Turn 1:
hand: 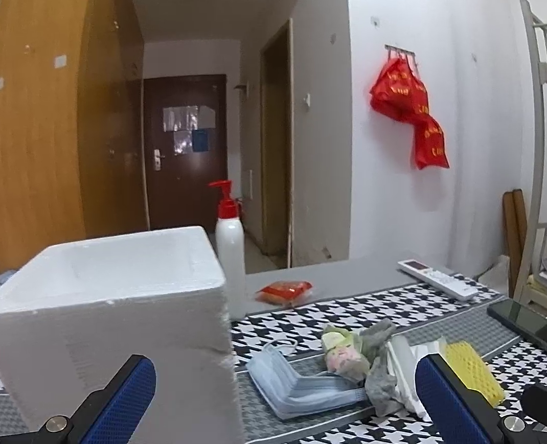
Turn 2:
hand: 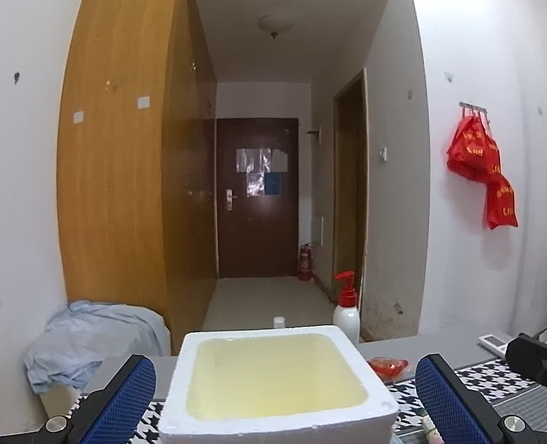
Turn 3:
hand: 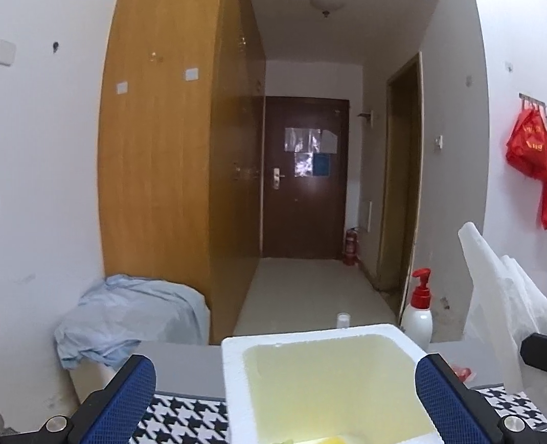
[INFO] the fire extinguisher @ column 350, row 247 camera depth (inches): 147.5
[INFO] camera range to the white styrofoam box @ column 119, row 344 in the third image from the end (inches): 6.3
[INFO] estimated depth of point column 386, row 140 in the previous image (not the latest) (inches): 73.6
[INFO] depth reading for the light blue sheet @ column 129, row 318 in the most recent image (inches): 44.0
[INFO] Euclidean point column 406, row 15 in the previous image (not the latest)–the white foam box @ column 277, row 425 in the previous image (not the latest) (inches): 78.1
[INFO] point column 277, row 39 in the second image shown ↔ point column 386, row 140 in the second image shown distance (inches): 62.8
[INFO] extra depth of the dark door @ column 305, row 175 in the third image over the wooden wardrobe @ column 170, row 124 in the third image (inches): 98.8
